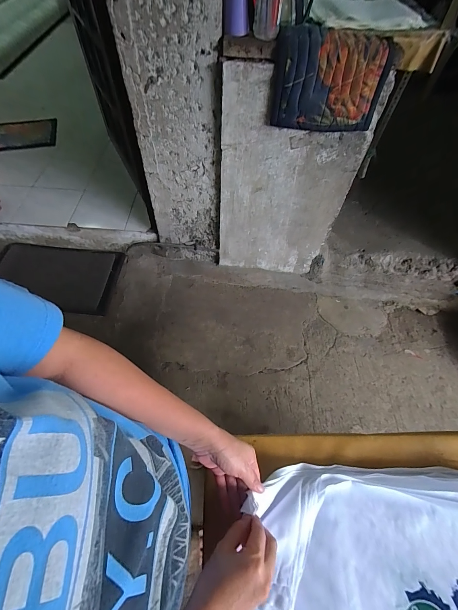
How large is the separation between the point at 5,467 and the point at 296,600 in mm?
464

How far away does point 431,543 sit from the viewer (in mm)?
441

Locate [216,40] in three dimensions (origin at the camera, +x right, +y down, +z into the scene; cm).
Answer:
(-3.6, -75.1, 80.5)

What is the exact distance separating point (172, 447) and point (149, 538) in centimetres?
14.6

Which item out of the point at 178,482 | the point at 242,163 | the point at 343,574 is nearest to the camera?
the point at 178,482

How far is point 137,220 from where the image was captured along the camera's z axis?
152.3 centimetres

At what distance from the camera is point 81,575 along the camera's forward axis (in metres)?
0.17

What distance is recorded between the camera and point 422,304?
66.04 inches

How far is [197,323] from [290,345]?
0.49m

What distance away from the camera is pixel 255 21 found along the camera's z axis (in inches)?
32.71

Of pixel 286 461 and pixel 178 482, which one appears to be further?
pixel 286 461

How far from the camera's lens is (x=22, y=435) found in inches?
6.44

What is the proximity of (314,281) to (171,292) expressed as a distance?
2.645 feet

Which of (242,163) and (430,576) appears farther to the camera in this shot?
(242,163)

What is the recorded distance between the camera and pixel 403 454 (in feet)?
1.66

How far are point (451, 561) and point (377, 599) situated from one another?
13.2 cm

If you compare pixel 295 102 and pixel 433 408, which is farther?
pixel 433 408

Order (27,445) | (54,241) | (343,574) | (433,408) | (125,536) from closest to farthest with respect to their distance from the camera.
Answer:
(27,445) → (125,536) → (343,574) → (433,408) → (54,241)

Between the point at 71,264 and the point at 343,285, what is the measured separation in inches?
59.96

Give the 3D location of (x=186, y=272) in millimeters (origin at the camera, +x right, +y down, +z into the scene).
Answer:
(-234, -178, 1563)

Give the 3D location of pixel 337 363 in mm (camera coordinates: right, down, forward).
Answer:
(546, 298, 1434)

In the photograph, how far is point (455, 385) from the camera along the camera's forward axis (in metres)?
1.45

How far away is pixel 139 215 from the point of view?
1.54 metres
